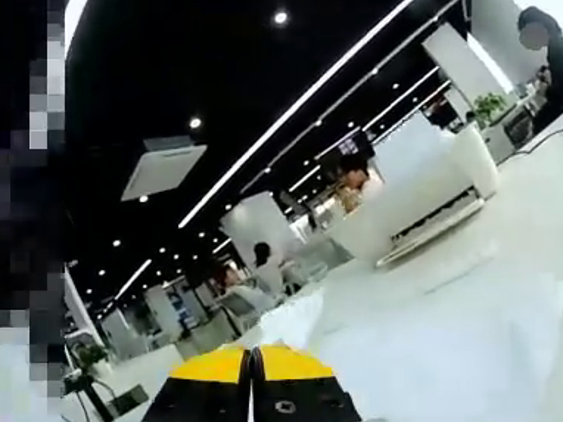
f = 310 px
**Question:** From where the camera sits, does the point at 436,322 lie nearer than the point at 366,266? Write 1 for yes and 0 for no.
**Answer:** 1

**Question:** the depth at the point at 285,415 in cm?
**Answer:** 7 cm

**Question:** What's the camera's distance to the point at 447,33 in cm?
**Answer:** 427 cm

